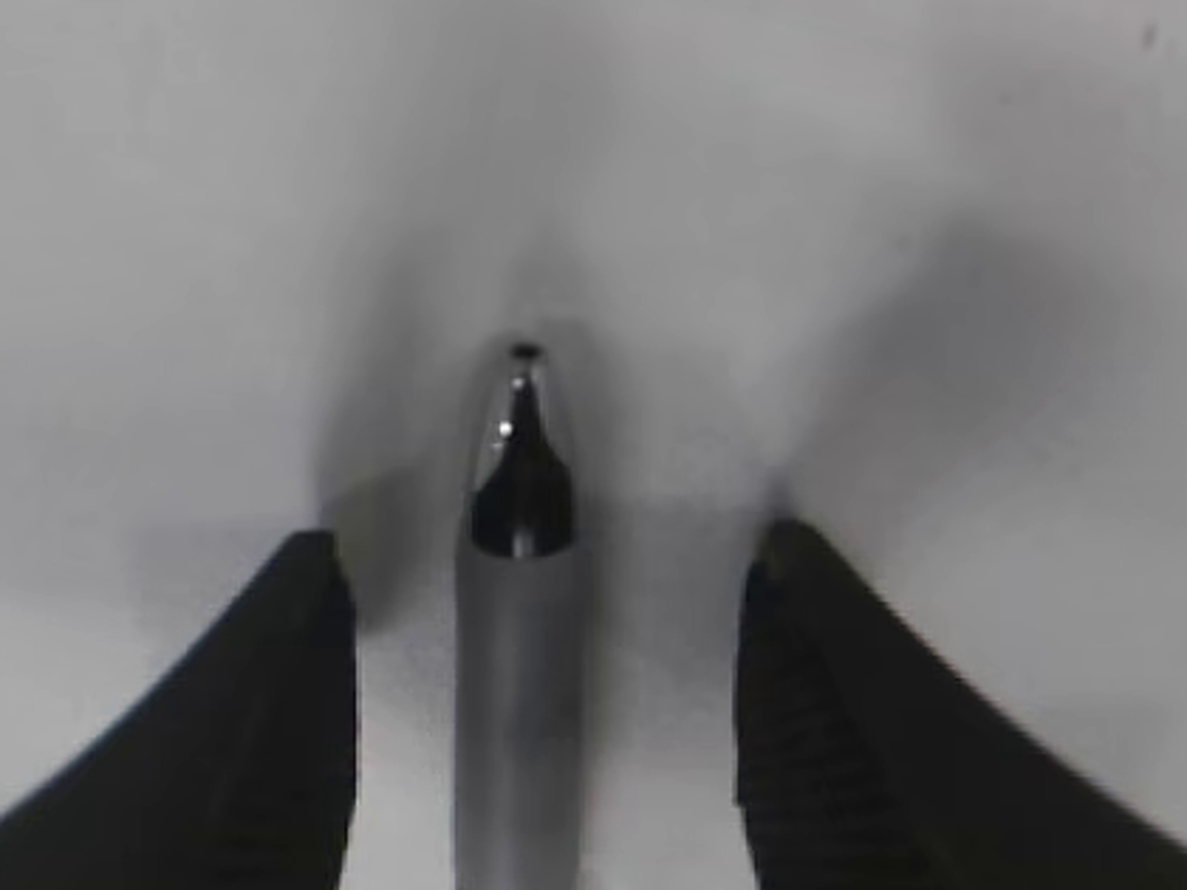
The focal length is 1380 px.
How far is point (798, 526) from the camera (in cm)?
11.5
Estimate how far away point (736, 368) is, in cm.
11.2
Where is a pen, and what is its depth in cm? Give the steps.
Location: (521, 572)
Edge pixels: (459, 675), (583, 675)
Apparent span = 583 - 459 = 124 px
Real span ~ 1.1 cm
Distance from the camera = focal length * real span / apparent span = 1380 * 1.1 / 124 = 12.2 cm
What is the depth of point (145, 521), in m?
0.122
